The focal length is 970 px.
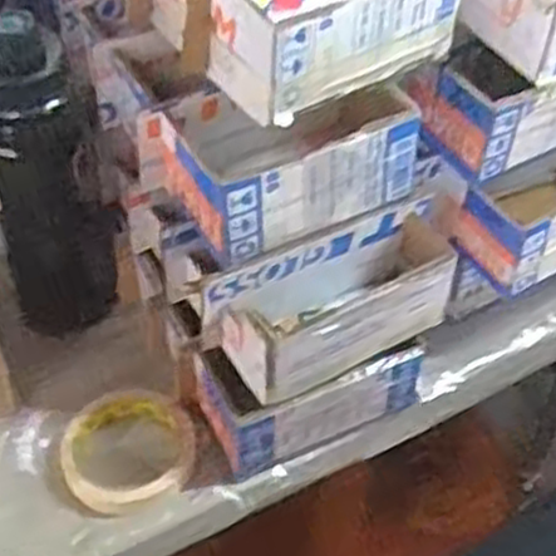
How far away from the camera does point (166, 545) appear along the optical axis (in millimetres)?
709

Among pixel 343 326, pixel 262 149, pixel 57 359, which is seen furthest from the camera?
pixel 57 359

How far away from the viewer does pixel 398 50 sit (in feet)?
2.08

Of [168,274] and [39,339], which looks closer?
[168,274]

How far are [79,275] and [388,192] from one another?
1.001 feet

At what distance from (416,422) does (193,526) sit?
0.20 metres

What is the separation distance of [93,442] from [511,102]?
15.88 inches

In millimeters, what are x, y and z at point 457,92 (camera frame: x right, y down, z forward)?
(126, -130, 676)

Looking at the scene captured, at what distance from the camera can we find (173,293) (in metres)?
0.73

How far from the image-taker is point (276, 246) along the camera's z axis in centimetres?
65.1

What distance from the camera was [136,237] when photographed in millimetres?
756

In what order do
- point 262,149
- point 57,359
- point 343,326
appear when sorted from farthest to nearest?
1. point 57,359
2. point 262,149
3. point 343,326

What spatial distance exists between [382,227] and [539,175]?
205mm

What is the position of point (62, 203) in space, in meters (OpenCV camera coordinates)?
(-0.170, -0.058, 0.777)

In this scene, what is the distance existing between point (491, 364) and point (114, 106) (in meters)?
0.37

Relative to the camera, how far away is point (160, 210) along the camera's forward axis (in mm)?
751

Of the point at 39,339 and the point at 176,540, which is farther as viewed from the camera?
the point at 39,339

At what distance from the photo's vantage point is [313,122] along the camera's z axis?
2.345 ft

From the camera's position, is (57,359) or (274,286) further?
(57,359)

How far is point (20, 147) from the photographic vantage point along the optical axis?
69.9 centimetres

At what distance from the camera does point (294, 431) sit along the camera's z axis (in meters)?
0.71

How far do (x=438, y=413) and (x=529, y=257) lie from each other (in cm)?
15.8

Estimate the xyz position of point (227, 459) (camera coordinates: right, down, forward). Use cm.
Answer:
(-3.6, 13.2, 70.5)
